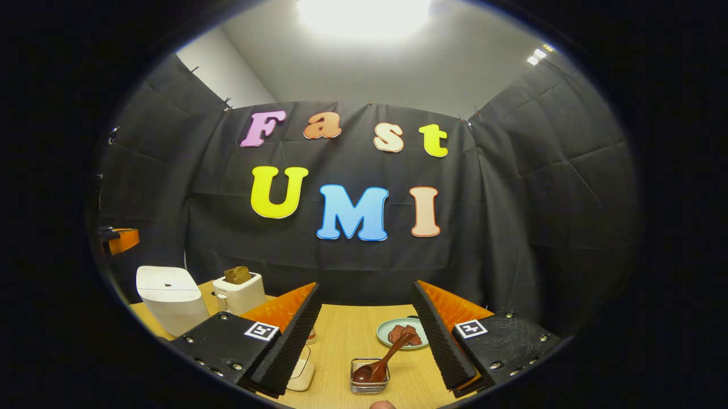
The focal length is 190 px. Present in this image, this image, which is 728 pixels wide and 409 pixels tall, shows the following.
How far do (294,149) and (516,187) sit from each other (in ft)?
4.034

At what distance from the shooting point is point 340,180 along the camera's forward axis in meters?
0.957

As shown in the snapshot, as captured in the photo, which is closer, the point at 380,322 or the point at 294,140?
the point at 380,322

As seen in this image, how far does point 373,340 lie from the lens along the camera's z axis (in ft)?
1.422

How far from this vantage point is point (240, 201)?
868 millimetres

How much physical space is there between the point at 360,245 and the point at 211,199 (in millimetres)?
970

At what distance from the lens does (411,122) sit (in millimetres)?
1077

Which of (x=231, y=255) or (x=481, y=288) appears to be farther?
(x=231, y=255)

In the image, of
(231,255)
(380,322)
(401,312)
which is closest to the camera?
(380,322)

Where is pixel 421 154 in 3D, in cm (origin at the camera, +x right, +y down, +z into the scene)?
(32.7, -35.9, 102.8)

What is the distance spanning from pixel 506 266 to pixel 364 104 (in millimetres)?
1373

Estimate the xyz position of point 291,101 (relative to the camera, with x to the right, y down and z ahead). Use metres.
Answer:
(-0.526, -0.842, 1.009)

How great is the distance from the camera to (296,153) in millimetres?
957

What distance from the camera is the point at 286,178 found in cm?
92.9

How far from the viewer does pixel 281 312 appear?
0.092 m

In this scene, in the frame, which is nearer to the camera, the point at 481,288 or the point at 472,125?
the point at 481,288

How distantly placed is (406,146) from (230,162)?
1.108 metres

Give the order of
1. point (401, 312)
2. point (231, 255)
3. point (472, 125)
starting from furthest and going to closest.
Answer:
1. point (472, 125)
2. point (231, 255)
3. point (401, 312)

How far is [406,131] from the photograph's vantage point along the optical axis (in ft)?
3.462

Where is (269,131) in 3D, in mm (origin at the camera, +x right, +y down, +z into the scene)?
(-609, -542, 944)

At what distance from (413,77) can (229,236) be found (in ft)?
8.649

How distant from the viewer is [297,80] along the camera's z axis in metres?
1.886

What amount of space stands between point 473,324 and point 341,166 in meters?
0.984
